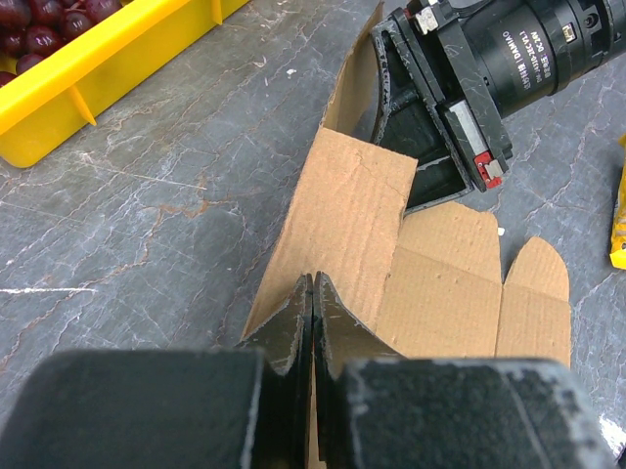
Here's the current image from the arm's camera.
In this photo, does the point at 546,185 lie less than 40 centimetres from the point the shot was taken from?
Yes

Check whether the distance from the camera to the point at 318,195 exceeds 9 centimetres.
Yes

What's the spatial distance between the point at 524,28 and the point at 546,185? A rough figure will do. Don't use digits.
Seventeen centimetres

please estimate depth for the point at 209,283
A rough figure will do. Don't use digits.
Twenty-three centimetres

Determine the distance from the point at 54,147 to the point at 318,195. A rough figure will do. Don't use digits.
Nineteen centimetres

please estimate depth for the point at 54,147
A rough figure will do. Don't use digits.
Twenty-four centimetres

